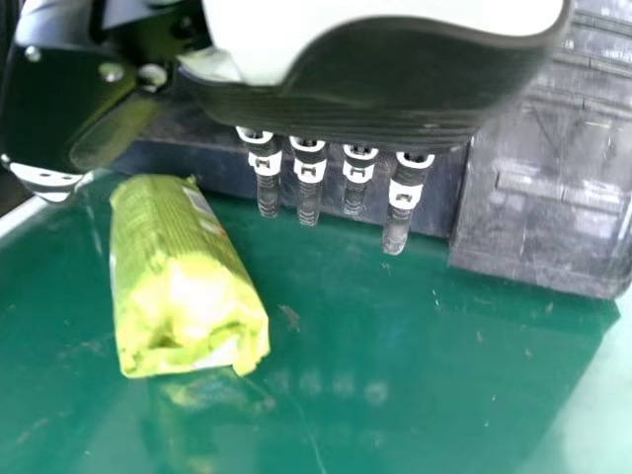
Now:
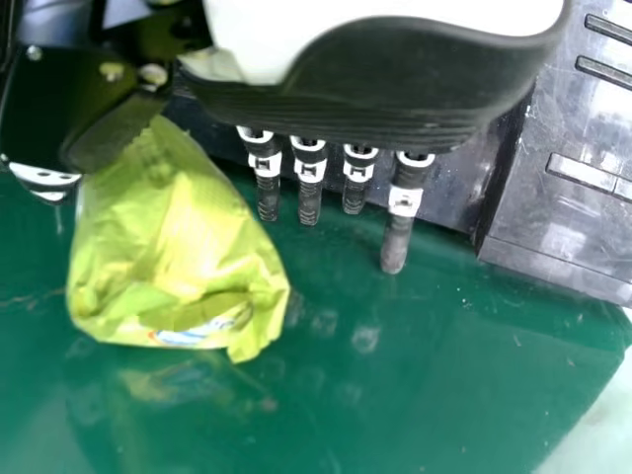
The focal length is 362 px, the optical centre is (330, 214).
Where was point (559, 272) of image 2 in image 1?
[521, 271]
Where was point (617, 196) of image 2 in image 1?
[567, 202]
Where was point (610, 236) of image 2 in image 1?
[565, 237]
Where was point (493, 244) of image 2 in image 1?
[458, 253]
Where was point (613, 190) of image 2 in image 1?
[562, 197]
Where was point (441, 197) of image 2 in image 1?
[420, 210]
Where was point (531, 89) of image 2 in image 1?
hidden
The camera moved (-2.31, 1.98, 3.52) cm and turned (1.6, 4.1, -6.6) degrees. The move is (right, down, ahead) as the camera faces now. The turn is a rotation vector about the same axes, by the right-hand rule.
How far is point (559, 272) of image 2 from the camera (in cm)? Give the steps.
In image 1: (521, 271)
Lens distortion: too large to triangulate
Depth by eye ≈ 15.2 cm
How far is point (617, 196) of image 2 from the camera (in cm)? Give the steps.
In image 1: (567, 202)
Lens distortion: too large to triangulate
Depth by eye ≈ 12.9 cm
